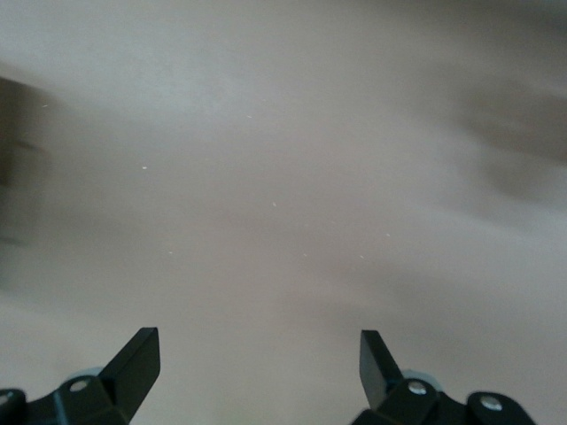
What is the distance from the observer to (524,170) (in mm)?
533

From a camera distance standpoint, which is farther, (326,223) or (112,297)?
(112,297)

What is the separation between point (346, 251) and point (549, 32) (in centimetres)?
44.2

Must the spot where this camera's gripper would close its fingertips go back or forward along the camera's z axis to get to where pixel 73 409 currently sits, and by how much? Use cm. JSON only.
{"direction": "back", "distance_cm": 6.8}

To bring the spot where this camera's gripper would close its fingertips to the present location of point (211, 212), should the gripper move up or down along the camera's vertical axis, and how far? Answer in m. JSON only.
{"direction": "up", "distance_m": 0.061}

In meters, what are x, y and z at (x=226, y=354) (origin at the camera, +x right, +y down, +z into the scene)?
(-0.106, 0.251, 0.608)

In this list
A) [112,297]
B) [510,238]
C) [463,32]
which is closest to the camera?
[463,32]

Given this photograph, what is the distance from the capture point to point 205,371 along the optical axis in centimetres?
61.6

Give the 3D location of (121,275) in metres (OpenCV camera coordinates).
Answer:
(-0.286, 0.108, 0.596)

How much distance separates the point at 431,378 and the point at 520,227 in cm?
29.4

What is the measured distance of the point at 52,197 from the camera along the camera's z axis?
22.83 inches

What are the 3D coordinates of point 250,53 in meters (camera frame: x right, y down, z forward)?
(-0.055, -0.248, 0.528)

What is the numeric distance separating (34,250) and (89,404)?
0.629 m

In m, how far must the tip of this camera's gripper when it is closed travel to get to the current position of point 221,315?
0.461

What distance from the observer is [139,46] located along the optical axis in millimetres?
535

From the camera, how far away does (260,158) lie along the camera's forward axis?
552 mm

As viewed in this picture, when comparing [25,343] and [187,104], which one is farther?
[25,343]

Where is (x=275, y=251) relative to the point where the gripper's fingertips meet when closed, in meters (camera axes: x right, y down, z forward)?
(-0.007, 0.004, 0.411)

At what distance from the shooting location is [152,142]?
55.7cm

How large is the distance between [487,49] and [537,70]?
0.081 m

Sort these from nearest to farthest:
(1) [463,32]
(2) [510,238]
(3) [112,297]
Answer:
(1) [463,32], (2) [510,238], (3) [112,297]

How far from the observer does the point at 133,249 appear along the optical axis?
58.7 centimetres

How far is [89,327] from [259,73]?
53.4 cm

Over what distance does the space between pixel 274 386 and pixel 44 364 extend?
1.404ft

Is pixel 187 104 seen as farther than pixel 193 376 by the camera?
No

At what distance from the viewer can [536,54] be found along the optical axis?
507 mm

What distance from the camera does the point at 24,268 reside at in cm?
60.3
